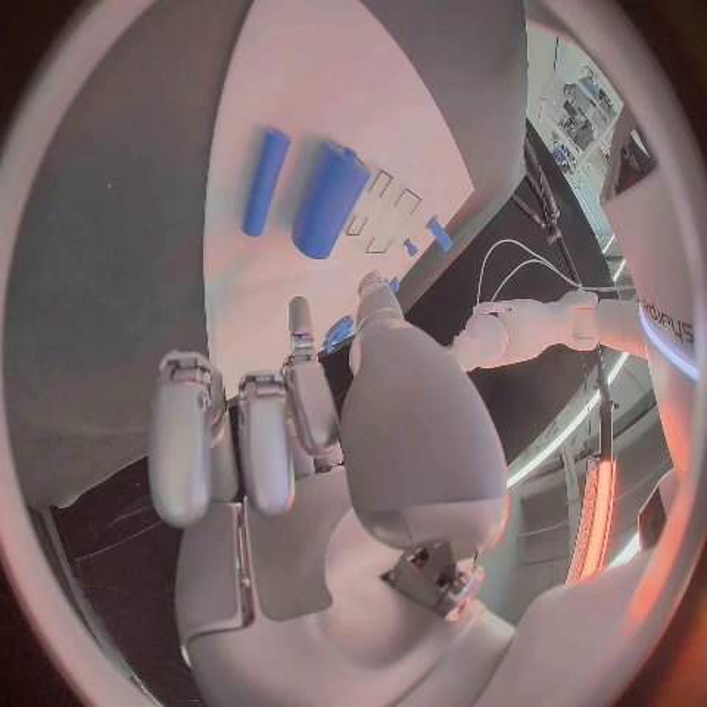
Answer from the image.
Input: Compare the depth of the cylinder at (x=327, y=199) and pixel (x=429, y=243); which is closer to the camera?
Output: The cylinder at (x=327, y=199)
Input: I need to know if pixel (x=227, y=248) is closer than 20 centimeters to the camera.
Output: Yep
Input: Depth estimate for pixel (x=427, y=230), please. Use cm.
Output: 28.9 centimeters
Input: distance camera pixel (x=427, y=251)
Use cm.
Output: 39.0 centimeters
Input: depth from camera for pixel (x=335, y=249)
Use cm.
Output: 19.2 centimeters
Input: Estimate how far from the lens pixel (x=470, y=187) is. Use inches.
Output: 10.2 inches
